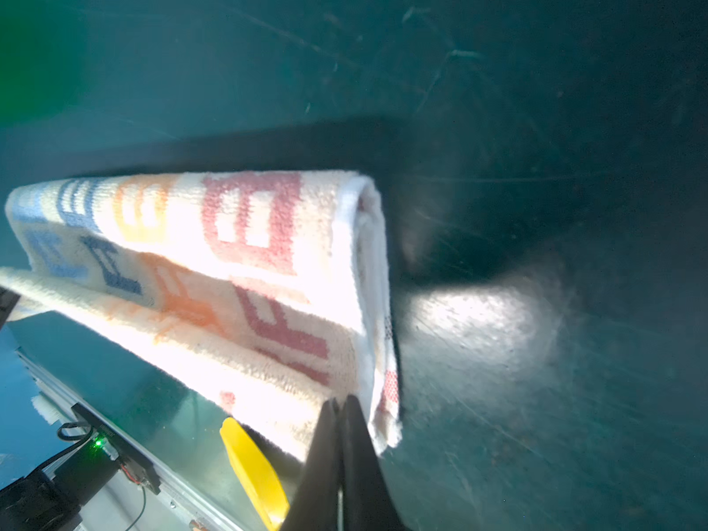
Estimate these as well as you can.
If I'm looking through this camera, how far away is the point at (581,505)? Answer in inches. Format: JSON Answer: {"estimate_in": 4.8}
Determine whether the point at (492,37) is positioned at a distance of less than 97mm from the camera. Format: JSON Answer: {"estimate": true}
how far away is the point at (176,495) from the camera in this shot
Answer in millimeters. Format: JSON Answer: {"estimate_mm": 400}
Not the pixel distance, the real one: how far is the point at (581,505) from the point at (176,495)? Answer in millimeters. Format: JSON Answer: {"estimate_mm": 473}
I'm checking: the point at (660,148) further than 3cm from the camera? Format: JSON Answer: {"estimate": true}
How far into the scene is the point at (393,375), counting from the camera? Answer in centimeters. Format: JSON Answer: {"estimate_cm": 12.8}
